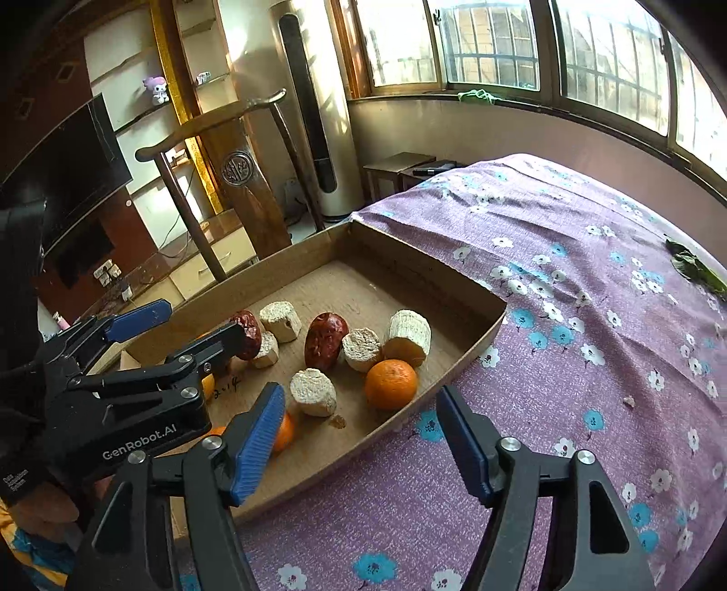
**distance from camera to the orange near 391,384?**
6.7 inches

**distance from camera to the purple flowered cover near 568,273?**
9.6 inches

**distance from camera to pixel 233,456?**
2.7 inches

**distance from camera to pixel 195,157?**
54.9 inches

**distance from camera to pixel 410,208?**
14.4 inches

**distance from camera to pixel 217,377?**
8.5 inches

